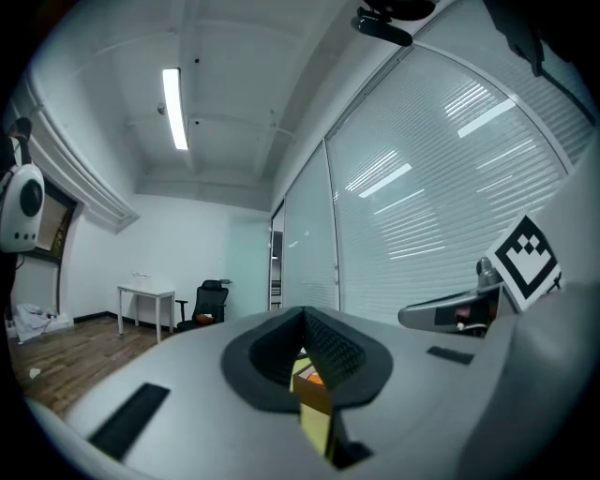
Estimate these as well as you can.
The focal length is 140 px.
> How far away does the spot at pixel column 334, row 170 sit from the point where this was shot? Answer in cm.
In camera coordinates, the spot at pixel column 334, row 170 has a depth of 98.3 centimetres.
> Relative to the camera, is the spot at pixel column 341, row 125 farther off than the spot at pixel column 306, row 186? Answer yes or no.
No.
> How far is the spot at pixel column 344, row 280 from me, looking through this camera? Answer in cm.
The spot at pixel column 344, row 280 has a depth from the camera of 76.7 centimetres.
